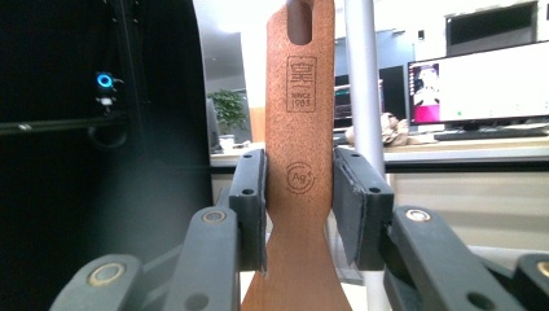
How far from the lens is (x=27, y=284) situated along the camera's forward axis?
42.79 inches

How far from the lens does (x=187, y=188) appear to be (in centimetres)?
142.2

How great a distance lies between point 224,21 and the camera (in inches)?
159.37

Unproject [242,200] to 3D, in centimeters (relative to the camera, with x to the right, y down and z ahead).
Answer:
(-0.8, 1.2, 7.5)

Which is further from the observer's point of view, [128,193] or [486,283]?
[128,193]

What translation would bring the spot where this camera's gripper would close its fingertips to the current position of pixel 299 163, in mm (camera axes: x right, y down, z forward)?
(0, -5, -13)

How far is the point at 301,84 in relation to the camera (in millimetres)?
101

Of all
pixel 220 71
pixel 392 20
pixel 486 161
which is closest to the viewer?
pixel 486 161

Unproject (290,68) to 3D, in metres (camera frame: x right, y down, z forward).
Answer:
(0.006, -0.032, 0.102)

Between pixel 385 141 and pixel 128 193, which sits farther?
pixel 128 193

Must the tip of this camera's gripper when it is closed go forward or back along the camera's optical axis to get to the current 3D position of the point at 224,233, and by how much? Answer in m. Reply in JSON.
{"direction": "back", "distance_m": 0.046}

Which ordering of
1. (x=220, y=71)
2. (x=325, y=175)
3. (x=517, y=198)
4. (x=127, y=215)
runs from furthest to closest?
(x=220, y=71), (x=127, y=215), (x=517, y=198), (x=325, y=175)

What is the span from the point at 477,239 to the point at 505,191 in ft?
0.818

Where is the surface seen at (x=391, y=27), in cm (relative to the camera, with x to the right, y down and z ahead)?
(162.2, -175.1, 382.7)

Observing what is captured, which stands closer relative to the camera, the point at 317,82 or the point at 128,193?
the point at 317,82

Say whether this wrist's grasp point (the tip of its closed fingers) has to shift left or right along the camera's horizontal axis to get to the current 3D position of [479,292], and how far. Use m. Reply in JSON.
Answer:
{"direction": "right", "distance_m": 0.027}

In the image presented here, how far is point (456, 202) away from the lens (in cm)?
128.9

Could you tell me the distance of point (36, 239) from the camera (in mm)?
1111

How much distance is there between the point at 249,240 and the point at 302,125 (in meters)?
0.045

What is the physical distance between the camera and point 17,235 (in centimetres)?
105.5

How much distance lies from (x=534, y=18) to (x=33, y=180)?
4950 mm

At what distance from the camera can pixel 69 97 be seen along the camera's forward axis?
4.072 ft

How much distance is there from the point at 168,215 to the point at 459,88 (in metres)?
1.629

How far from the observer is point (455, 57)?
1.395m

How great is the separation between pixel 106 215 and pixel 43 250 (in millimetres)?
285

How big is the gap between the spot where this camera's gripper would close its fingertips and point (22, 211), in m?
1.379

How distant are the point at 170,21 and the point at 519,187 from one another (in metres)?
1.736
